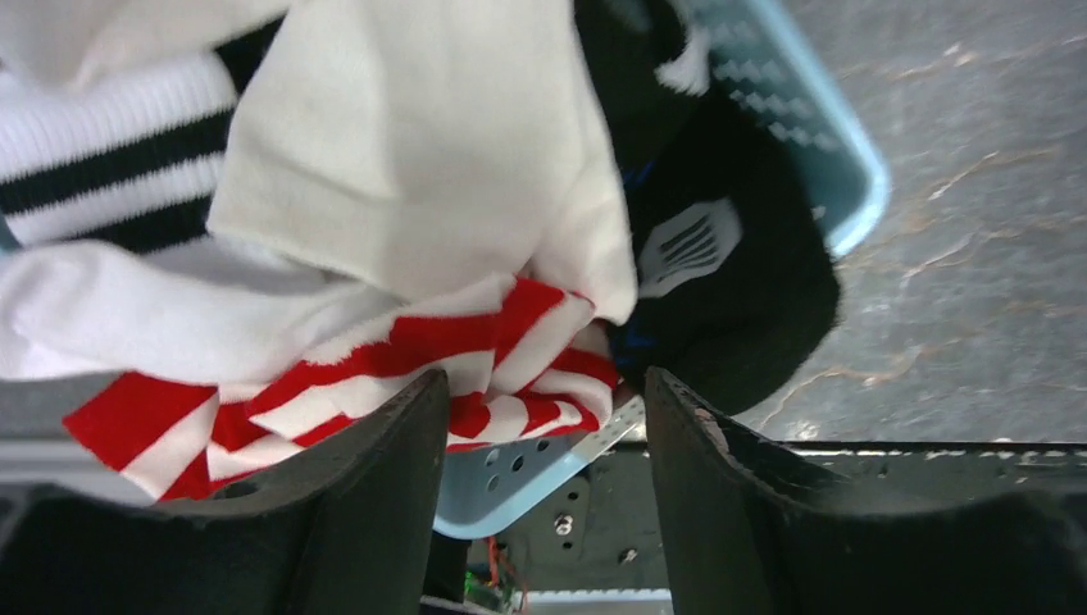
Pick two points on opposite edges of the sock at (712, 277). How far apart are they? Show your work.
Real size ~ 8.8 cm
Edges: (625, 378), (798, 178)
Size in pixels = sqrt((798 - 625)**2 + (378 - 178)**2) = 264 px
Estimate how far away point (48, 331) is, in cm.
13.3
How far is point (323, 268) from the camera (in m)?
0.143
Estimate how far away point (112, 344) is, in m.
0.137
